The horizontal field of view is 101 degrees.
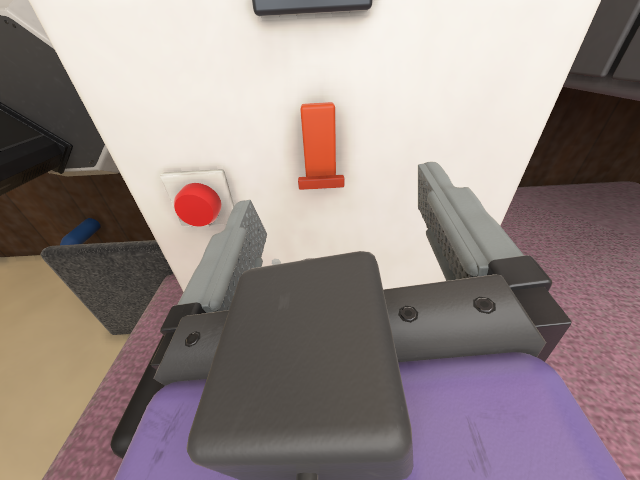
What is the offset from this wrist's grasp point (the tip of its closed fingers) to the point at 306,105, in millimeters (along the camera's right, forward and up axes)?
(-24, 141, 130)

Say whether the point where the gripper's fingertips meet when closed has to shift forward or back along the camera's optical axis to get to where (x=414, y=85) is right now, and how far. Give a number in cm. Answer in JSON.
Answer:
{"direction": "forward", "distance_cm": 16.1}

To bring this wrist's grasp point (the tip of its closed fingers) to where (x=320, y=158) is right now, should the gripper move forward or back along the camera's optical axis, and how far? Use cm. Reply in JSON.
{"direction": "forward", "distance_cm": 17.5}

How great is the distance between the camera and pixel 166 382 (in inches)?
2.80

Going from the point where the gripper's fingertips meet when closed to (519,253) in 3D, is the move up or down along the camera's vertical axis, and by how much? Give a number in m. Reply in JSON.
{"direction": "down", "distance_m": 0.026}

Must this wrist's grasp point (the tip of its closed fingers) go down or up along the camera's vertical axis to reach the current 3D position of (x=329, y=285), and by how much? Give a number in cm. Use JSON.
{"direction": "down", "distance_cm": 3.1}

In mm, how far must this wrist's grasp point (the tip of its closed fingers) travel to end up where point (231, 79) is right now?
251

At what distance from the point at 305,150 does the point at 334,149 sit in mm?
36

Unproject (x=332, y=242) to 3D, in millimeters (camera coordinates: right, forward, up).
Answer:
(22, 459, -4)

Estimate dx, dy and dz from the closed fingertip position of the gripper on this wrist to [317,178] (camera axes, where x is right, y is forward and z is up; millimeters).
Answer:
(-12, 181, 57)

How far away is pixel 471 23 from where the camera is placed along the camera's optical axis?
11.17 inches

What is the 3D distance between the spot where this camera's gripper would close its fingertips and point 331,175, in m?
0.196

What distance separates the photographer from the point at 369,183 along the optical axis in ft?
1.290

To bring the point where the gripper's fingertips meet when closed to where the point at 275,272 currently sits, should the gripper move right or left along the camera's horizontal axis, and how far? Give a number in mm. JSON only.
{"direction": "left", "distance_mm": 18}

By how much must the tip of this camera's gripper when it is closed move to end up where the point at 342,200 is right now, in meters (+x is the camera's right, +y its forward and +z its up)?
(0.026, 0.253, 0.039)

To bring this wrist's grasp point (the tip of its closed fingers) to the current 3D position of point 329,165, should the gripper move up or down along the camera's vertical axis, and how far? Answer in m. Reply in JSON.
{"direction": "up", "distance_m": 0.073}

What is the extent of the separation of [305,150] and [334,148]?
0.118 feet

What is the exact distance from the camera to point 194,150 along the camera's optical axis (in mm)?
356

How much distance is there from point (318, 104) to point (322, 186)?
0.095 m

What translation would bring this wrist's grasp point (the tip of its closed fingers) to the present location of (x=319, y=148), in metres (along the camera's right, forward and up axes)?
(-0.009, 0.167, 0.090)
